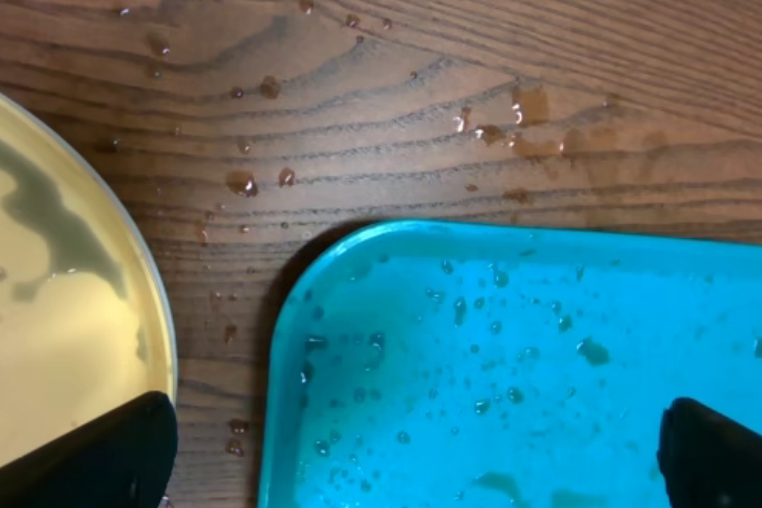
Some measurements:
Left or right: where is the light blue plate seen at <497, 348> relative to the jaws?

right

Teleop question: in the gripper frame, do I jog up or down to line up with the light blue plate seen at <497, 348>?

down

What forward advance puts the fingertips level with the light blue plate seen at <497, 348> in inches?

around 3.8 inches

